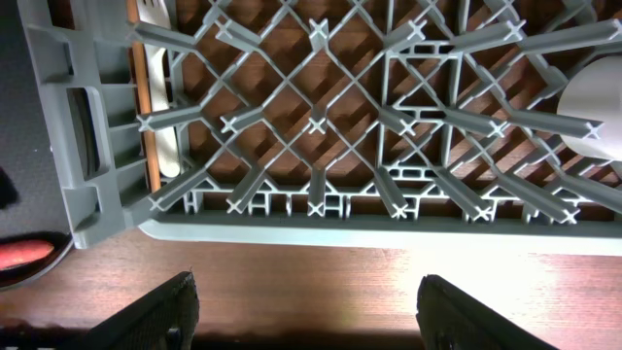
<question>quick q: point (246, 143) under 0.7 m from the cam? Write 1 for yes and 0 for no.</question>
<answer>1</answer>
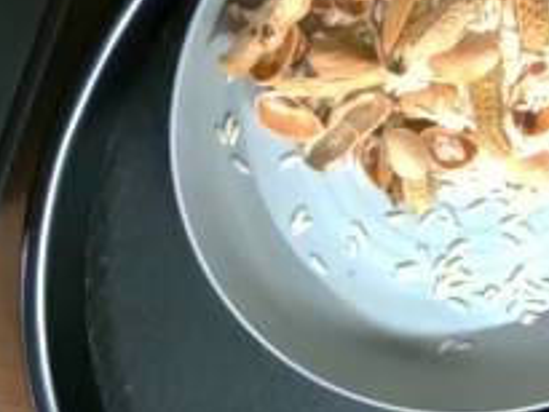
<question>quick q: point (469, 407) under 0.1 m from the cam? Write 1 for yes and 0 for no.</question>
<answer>0</answer>
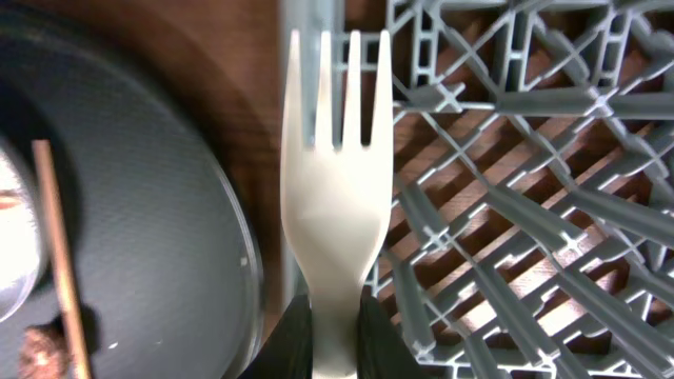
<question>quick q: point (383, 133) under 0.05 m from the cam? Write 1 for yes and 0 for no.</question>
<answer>0</answer>
